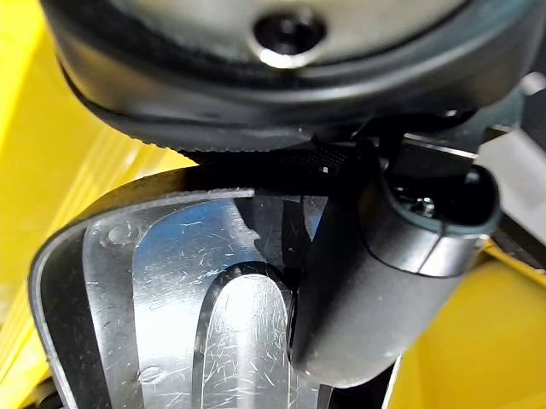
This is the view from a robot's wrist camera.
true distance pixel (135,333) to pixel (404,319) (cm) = 12.0
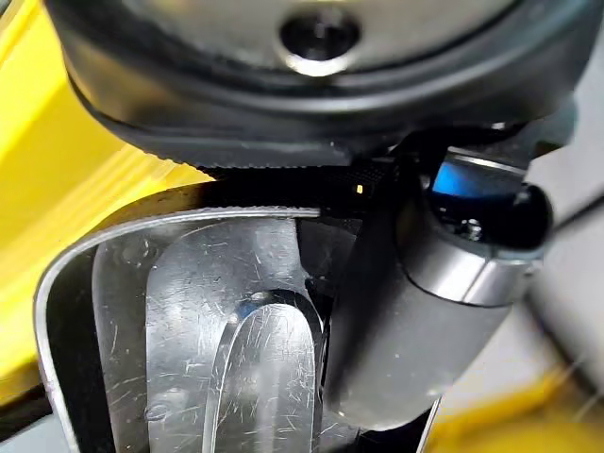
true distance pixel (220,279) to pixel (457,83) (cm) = 11.4
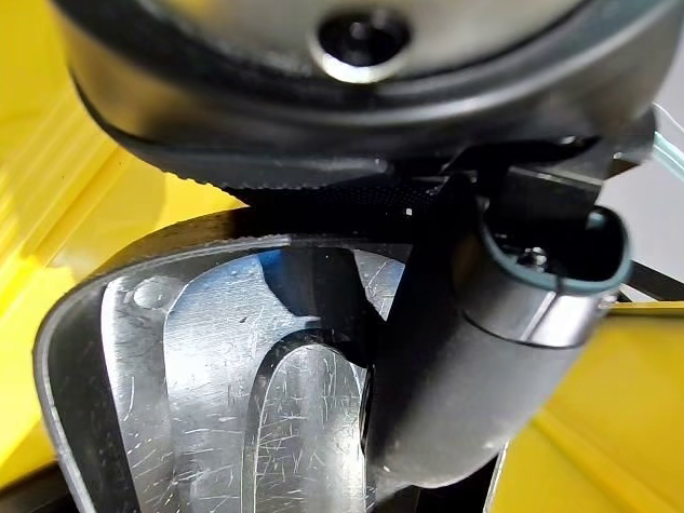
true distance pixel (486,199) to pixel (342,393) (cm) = 9.6
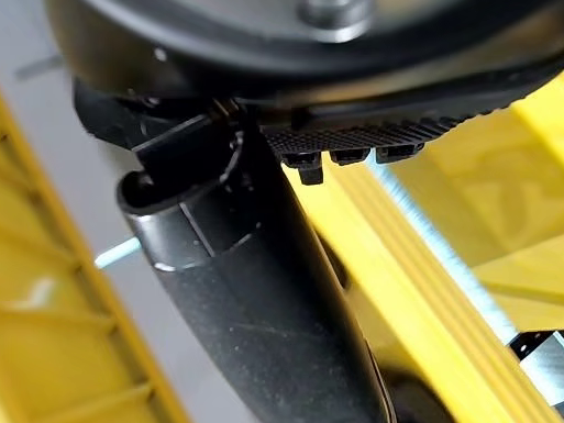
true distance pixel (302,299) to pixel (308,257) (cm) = 0.9
